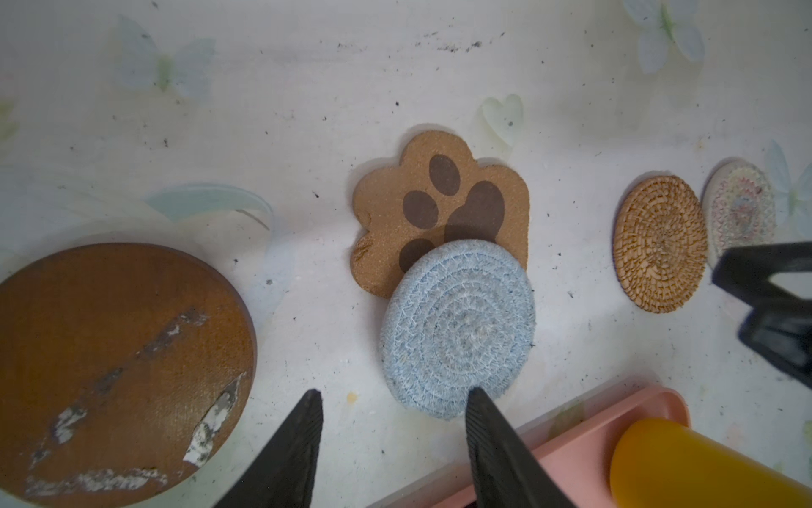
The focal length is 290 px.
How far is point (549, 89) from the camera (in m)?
0.21
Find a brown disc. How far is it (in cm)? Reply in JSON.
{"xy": [661, 237], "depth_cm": 23.6}
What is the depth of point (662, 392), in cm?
22.3
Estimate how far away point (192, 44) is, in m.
0.14
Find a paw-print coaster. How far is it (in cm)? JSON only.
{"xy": [424, 203], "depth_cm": 17.3}
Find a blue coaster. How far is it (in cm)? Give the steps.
Location: (461, 313)
Opposite edges: (428, 413), (489, 242)
Size in pixels = sqrt((489 - 428)^2 + (413 - 242)^2) = 182 px
True size: about 10.4 cm
Distance from the camera = focal length * true size / size in pixels = 290 * 10.4 / 182 = 16.6 cm
